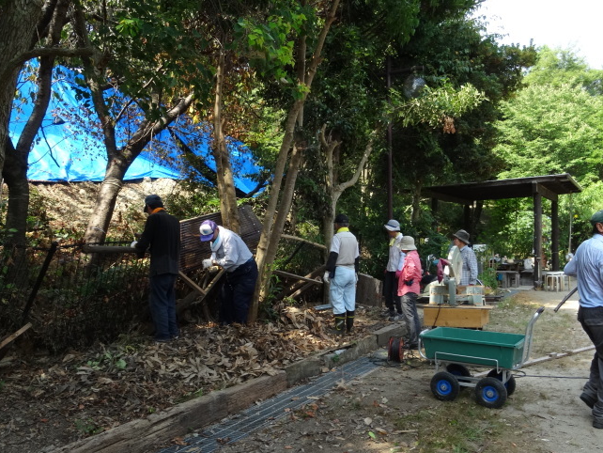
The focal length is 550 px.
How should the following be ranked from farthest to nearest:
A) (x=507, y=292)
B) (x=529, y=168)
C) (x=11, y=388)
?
(x=529, y=168) > (x=507, y=292) > (x=11, y=388)

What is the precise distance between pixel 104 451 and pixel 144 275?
2935 millimetres

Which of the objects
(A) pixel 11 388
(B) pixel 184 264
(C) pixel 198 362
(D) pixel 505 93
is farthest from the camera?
(D) pixel 505 93

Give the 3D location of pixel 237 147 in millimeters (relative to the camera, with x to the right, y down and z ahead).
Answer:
(-1582, -1951, 13647)

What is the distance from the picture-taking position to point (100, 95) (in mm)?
6134

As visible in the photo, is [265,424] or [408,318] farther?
[408,318]

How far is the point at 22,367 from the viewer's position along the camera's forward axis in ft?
18.7

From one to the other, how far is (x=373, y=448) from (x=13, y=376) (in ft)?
11.8

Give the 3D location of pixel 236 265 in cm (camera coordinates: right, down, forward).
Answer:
(-89, 54, 753)

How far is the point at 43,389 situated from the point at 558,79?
47.4 metres

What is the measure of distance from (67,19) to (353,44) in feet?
17.7

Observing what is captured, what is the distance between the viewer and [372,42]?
11853mm

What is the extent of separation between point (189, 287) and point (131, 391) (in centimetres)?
254

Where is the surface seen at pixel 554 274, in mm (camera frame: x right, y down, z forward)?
(7794, 1491, 16769)

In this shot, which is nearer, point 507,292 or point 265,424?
point 265,424

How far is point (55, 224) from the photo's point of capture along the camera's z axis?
38.0ft

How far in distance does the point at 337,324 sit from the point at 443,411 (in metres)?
3.18

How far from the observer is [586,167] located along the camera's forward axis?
30154mm

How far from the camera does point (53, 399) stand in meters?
5.02

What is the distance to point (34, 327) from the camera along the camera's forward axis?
5.86m

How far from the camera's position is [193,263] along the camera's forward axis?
7.45m

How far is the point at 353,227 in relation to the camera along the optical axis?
48.5ft

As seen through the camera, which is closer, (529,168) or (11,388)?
(11,388)
